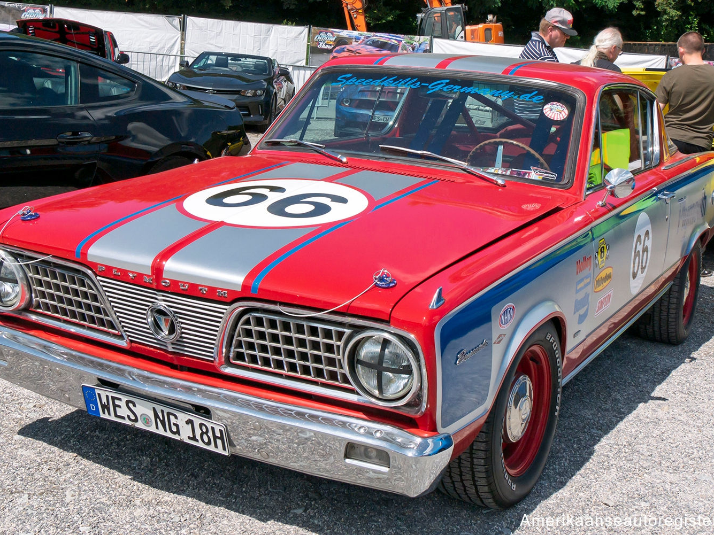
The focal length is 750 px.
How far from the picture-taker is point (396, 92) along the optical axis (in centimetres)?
380

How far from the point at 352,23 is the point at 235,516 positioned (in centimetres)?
2518

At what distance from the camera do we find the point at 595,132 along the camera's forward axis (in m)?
3.51

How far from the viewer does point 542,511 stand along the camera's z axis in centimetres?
292

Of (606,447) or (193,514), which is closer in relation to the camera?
(193,514)

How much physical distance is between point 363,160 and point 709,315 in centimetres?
338

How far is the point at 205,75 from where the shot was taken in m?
13.6

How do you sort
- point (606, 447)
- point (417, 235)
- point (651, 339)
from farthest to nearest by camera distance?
point (651, 339)
point (606, 447)
point (417, 235)

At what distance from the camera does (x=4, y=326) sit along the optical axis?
113 inches

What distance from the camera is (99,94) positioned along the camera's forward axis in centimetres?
528

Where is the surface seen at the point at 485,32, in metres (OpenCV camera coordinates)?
(3.58, -6.55, 20.92)

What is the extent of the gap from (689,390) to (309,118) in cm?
258

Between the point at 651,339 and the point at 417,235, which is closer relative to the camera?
the point at 417,235

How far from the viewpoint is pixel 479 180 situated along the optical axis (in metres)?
3.34

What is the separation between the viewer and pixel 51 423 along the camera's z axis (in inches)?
131

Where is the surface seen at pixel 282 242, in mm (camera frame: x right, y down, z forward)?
(-255, -84, 2549)

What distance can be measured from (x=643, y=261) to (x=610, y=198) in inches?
21.5

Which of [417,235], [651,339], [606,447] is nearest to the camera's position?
[417,235]

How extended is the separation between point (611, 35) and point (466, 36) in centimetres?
1551

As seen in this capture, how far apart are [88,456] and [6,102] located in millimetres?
2705

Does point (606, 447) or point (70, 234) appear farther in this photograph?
point (606, 447)

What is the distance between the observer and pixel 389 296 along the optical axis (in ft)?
7.24

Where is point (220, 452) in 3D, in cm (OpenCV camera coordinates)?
(-45, 61, 246)
